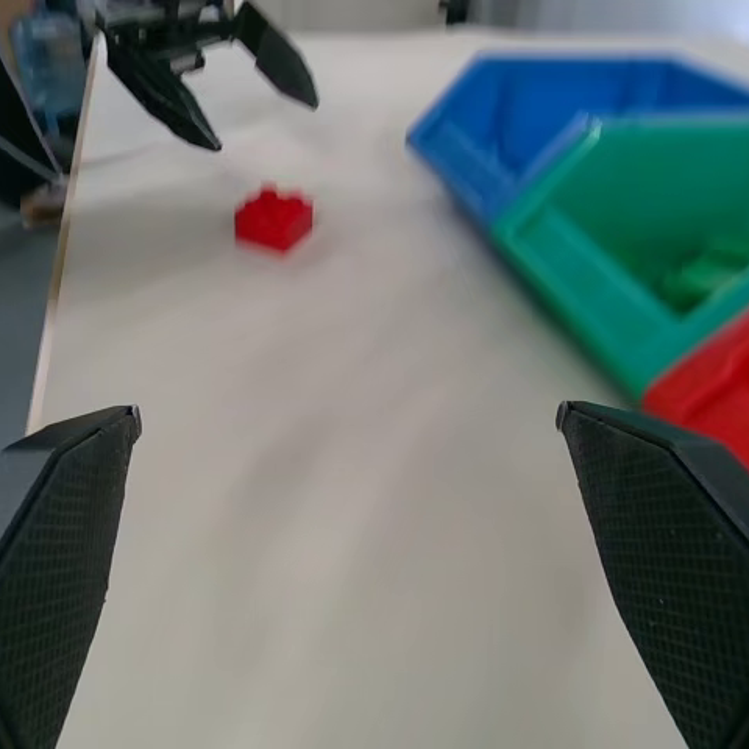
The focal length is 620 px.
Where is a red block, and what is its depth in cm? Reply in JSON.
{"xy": [275, 222], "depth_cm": 31.4}
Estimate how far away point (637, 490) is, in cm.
7.9
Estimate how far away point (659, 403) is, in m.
0.20
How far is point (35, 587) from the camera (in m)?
0.06
